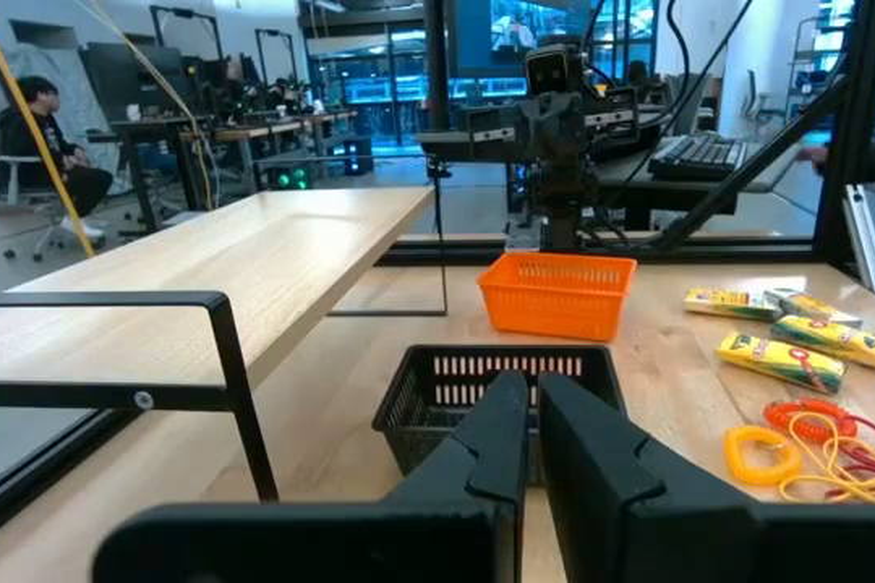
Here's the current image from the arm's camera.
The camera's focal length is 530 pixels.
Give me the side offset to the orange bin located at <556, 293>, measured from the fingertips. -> Something like 6.7 cm to the right.
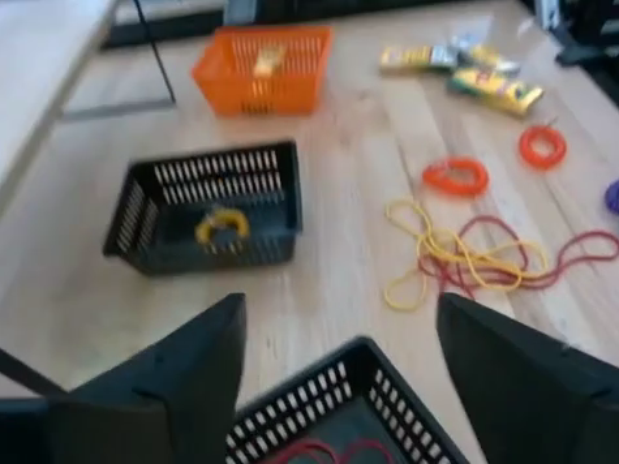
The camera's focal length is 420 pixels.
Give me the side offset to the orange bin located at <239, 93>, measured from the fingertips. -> Something like 8.5 cm to the left.
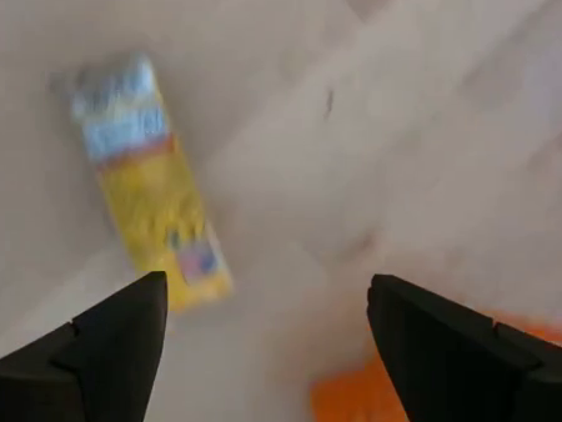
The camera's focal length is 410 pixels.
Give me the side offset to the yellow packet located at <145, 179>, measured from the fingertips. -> Something like 3.9 cm to the left.
